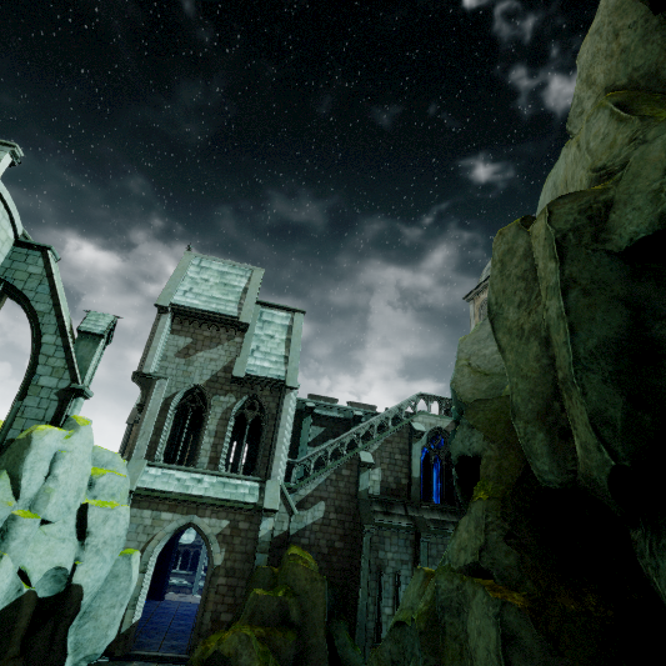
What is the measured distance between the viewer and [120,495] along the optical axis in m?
17.2

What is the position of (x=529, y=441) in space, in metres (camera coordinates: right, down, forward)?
(3.39, 1.88, 7.02)

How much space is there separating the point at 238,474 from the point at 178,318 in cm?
964

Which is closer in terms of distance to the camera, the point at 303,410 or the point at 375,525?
the point at 375,525

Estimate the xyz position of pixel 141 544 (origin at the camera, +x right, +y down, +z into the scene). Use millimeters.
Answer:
(-8691, 9577, 18445)

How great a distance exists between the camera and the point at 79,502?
14894 mm

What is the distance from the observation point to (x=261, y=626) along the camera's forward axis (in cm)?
1536

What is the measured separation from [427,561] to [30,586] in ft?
55.7

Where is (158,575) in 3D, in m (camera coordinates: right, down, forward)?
(-11.74, 16.23, 27.31)

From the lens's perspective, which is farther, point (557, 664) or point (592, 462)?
point (557, 664)

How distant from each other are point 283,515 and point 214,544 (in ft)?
11.7

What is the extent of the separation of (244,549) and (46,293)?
1463 cm

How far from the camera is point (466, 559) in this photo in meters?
7.92

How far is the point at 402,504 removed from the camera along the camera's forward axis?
23.0m

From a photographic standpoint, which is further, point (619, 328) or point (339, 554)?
point (339, 554)

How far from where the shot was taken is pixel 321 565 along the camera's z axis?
21165 millimetres

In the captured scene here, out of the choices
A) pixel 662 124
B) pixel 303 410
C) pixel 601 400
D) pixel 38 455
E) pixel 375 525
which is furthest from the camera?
pixel 303 410

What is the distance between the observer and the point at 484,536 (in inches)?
304

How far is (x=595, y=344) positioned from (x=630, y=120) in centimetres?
377

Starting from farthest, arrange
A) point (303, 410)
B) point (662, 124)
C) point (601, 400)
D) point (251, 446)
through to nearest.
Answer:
point (251, 446) > point (303, 410) > point (662, 124) > point (601, 400)

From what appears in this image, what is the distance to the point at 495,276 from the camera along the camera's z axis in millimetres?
8733

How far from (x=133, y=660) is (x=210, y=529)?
532 centimetres

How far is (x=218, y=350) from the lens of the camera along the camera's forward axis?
77.2ft
